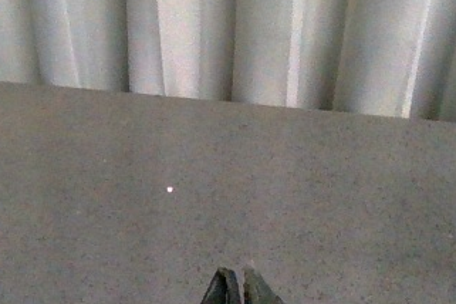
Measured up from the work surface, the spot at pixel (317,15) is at 11.5 cm.
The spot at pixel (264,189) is 0.0 cm above the work surface.
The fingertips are 23.5 cm off the work surface.
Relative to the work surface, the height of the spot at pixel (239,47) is 7.7 cm.
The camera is 30.7 cm above the work surface.
